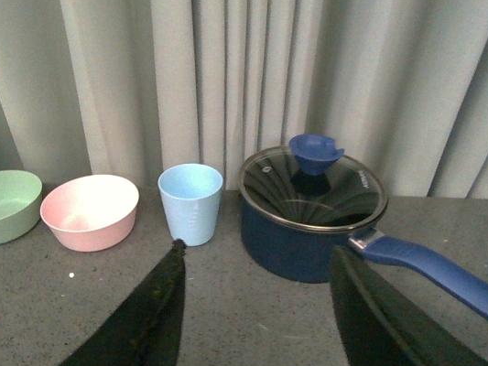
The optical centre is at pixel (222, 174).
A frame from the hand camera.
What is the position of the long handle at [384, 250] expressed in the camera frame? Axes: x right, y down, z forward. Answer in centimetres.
14.7, 6.9, 33.1
